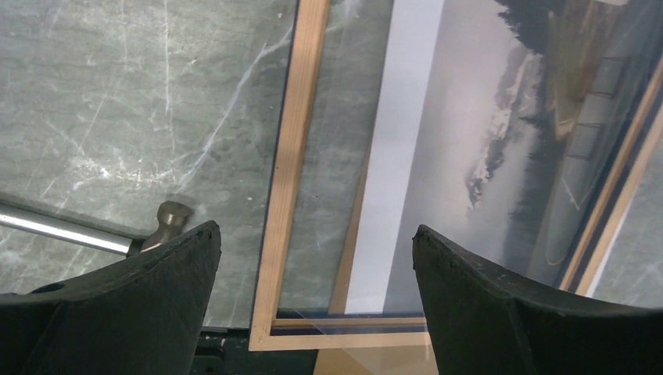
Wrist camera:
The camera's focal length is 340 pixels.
> Does reaching the thin metal rod mean moving the hand left or right? Format: JSON
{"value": "left"}
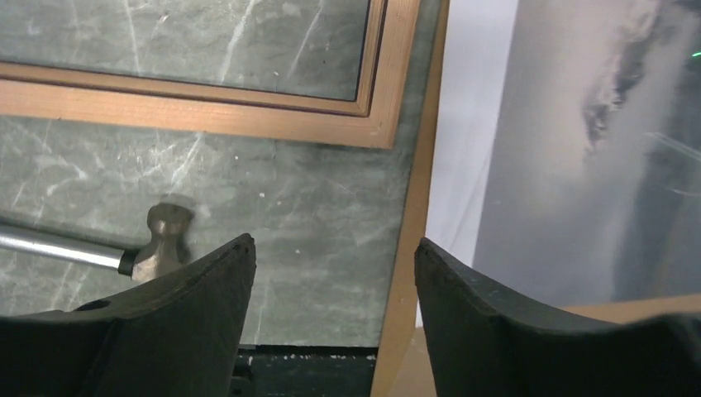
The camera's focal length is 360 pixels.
> Does reaching the thin metal rod mean moving the hand left or right? Format: JSON
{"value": "left"}
